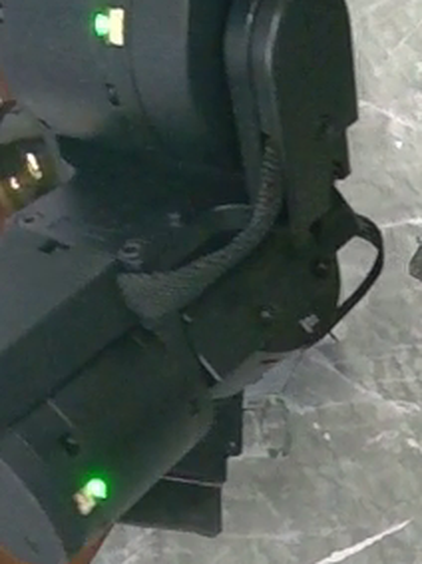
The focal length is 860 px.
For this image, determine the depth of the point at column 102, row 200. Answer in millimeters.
The camera is separated from the point at column 102, row 200 by 237 millimetres.
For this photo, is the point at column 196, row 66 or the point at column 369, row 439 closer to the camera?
Of the point at column 196, row 66 and the point at column 369, row 439, nearest the camera position is the point at column 196, row 66.
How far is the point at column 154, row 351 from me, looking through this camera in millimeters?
The range from the camera to the point at column 154, row 351 is 223 millimetres.
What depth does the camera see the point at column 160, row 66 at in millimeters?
Judging by eye, the point at column 160, row 66 is 207 millimetres from the camera.
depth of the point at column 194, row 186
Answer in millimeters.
The camera is separated from the point at column 194, row 186 by 232 millimetres.
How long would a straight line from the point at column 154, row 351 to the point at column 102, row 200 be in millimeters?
The real-world distance between the point at column 154, row 351 and the point at column 102, row 200 is approximately 42 millimetres.
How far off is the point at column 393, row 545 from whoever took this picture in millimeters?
The camera sees the point at column 393, row 545 at a depth of 469 millimetres.
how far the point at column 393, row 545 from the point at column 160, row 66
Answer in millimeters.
The segment joining the point at column 393, row 545 and the point at column 160, row 66 has a length of 344 millimetres.
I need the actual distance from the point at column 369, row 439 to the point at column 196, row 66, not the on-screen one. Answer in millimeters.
The straight-line distance between the point at column 369, row 439 and the point at column 196, row 66 is 336 millimetres.
